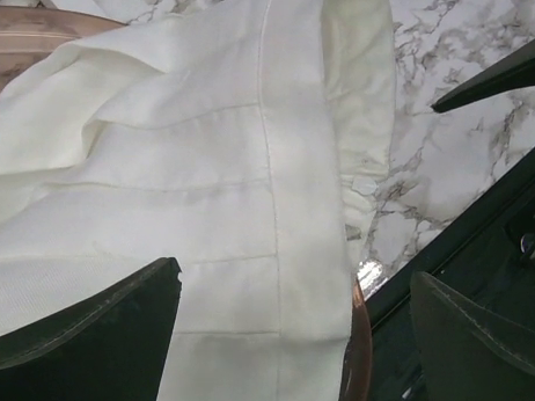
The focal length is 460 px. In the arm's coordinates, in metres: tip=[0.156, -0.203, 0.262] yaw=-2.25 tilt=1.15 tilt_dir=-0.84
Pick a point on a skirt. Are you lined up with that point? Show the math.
Skirt: pixel (203, 186)
Going straight down, the gripper lands at: (251, 299)
Offset right in the picture ~ -0.023 m
Offset up in the picture ~ 0.054 m
Picture right, in the arm's axes = (cos(yaw), sin(yaw)) = (cos(-2.25), sin(-2.25)) = (-0.628, -0.778)
Picture up, in the arm's axes = (-sin(yaw), cos(yaw)) = (0.778, -0.628)
Move = offset right * picture right + offset up * picture up = -0.023 * (-0.628, -0.778) + 0.054 * (0.778, -0.628) = (0.056, -0.016) m
Target = tip + move = (0.156, -0.203) + (0.056, -0.016) = (0.212, -0.219) m
Length of the move = sqrt(0.056**2 + (-0.016)**2) = 0.058 m
Lined up (within 0.02 m)? 0.058 >= 0.02, so no
